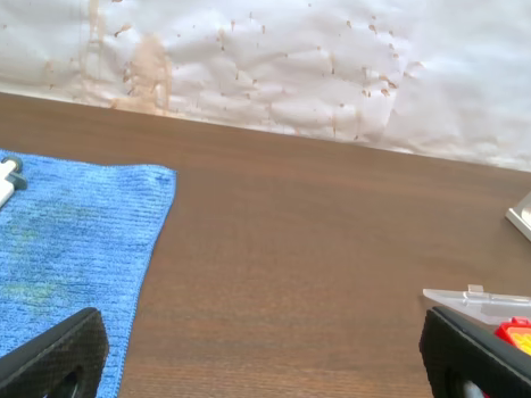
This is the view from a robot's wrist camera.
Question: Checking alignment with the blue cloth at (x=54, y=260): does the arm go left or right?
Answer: left

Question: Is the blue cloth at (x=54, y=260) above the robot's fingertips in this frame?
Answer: yes

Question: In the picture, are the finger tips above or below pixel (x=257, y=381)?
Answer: above

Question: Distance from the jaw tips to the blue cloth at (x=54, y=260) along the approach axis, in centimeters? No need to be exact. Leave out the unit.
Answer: 17

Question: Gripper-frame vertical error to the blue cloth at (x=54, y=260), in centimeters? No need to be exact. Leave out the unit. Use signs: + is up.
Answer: -11

